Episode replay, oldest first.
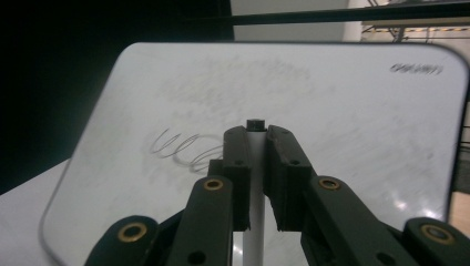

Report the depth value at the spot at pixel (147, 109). 29.2cm.
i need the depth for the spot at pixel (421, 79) 17.0cm.
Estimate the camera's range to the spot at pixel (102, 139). 31.6cm.
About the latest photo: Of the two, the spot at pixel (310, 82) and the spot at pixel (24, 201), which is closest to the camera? The spot at pixel (310, 82).
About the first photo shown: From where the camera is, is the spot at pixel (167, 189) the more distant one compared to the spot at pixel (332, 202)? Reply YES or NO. YES.
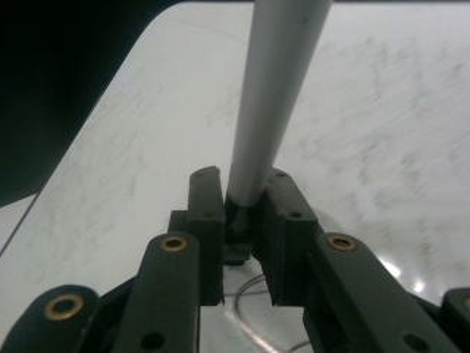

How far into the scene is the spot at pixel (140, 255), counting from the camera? 15.1cm.
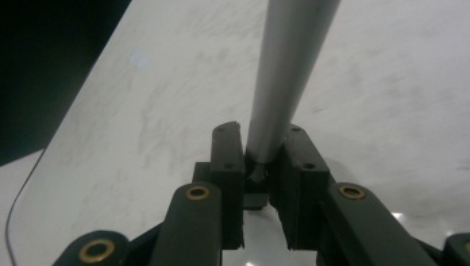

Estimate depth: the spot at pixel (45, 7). 32.6cm.
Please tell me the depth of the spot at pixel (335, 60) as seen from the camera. 13.0cm.
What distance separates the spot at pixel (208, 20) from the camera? 20.2cm.
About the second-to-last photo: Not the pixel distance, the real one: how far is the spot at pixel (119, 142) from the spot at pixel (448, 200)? 17.0cm.
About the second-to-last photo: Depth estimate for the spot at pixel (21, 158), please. 33.1cm.
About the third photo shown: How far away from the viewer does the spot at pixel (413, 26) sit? 11.5cm.
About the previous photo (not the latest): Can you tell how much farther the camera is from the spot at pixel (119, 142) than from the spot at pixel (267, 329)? 8.7cm.
